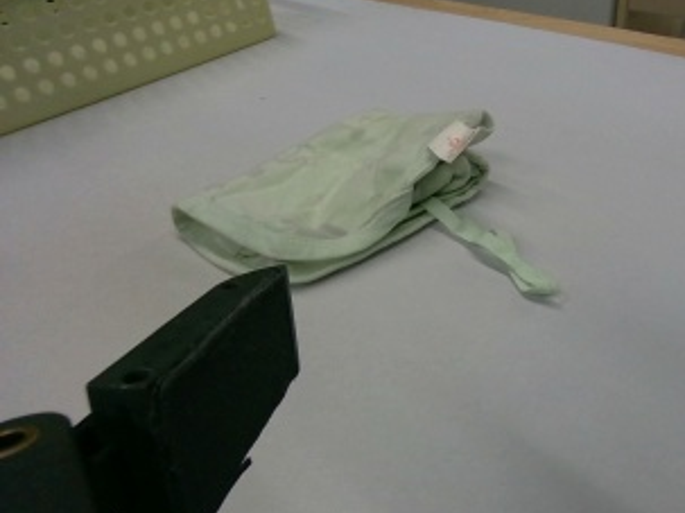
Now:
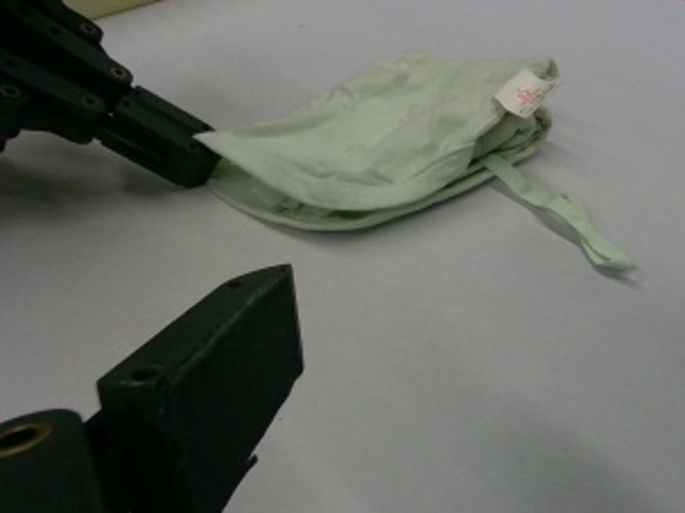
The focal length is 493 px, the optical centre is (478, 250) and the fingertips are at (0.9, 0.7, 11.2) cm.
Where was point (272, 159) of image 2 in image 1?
[240, 219]
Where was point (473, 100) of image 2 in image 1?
[412, 150]
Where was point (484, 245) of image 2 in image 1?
[422, 282]
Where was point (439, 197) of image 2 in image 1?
[385, 242]
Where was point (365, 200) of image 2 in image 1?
[319, 250]
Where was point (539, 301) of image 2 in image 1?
[468, 329]
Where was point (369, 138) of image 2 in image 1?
[326, 191]
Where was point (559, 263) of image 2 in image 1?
[489, 293]
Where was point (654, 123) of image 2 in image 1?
[588, 158]
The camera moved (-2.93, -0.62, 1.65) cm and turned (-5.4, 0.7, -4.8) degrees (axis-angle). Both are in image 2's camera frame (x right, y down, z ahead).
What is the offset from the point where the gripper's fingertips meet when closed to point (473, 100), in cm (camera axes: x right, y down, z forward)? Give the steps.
Match in image 1: (412, 150)
Lens distortion: small
With the camera's turn undone = (412, 150) rotated by (5.4, -0.7, 4.8) degrees = (415, 95)
Disparity in x = 415 - 473 = -58 px
Pixels from centre = 415 - 478 = -63 px
Depth = (focal length * move right - pixels from centre * move ahead) / disparity = (493 * (-2.93) - (-63) * 1.65) / (-58) = (-1444.49 - (-103.95)) / (-58) = -1340.54 / (-58) = 23.1 cm
Right of the camera = (x - centre x) * depth / focal length = (473 - 478) * 23.1 / 493 = -0.2 cm
Down from the camera = (y - centre y) * depth / focal length = (100 - 250) * 23.1 / 493 = -7.0 cm
Offset = (right, down, depth) - fingertips = (-0.2, -7.0, 23.1) - (0.9, 0.7, 11.2) = (-1.1, -7.7, 11.9) cm
Between the fingers? no
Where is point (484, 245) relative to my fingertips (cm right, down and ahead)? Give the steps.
Match in image 1: (422, 282)
Lens distortion: small
With the camera's turn undone = (422, 282) rotated by (5.4, -0.7, 4.8) degrees = (415, 231)
Disparity in x = 415 - 484 = -69 px
Pixels from centre = 415 - 478 = -63 px
Depth = (focal length * move right - pixels from centre * move ahead) / disparity = (493 * (-2.93) - (-63) * 1.65) / (-69) = (-1444.49 - (-103.95)) / (-69) = -1340.54 / (-69) = 19.4 cm
Right of the camera = (x - centre x) * depth / focal length = (484 - 478) * 19.4 / 493 = 0.2 cm
Down from the camera = (y - centre y) * depth / focal length = (245 - 250) * 19.4 / 493 = -0.2 cm
Offset = (right, down, depth) - fingertips = (0.2, -0.2, 19.4) - (0.9, 0.7, 11.2) = (-0.7, -0.9, 8.2) cm
Between the fingers? no
